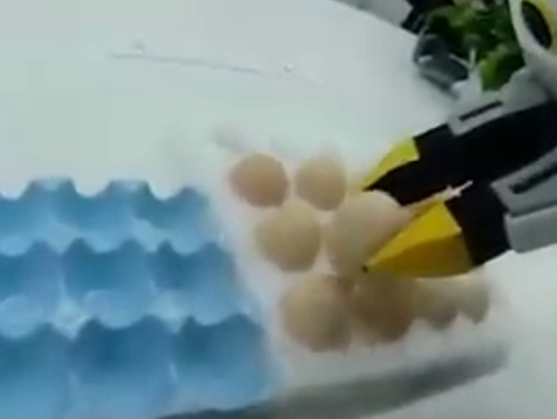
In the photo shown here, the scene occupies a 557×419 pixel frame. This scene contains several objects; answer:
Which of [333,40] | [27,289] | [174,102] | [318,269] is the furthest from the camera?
[333,40]

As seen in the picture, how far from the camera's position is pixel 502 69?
2.395 ft

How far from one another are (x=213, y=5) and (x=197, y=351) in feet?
2.160

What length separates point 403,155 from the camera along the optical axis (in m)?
0.227

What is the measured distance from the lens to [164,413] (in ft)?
0.550

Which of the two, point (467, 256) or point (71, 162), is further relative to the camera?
point (71, 162)

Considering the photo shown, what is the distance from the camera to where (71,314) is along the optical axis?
0.173 meters

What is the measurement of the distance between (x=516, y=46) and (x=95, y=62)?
0.719 meters

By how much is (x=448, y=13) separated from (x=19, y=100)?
0.870 metres

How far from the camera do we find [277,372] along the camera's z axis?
0.675ft

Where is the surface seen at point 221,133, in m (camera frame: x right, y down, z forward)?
(-0.043, -0.061, 0.341)

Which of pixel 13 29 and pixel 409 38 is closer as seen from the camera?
pixel 13 29

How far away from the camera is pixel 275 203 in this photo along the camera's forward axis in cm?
29.6

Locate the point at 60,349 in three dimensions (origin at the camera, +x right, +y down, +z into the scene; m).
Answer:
(-0.091, 0.058, 0.161)

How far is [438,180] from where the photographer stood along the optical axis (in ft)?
0.734

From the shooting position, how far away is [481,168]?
0.220 m

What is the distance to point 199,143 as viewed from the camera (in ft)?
1.040

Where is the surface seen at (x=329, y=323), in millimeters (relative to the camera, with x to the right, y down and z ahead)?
(29, 61, 233)

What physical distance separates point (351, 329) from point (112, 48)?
39.3 centimetres

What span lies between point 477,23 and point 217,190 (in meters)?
0.787

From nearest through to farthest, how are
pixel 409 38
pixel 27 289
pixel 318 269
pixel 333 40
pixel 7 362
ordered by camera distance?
pixel 7 362 → pixel 27 289 → pixel 318 269 → pixel 333 40 → pixel 409 38

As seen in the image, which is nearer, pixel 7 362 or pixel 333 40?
pixel 7 362

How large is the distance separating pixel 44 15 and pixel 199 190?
38.6 centimetres
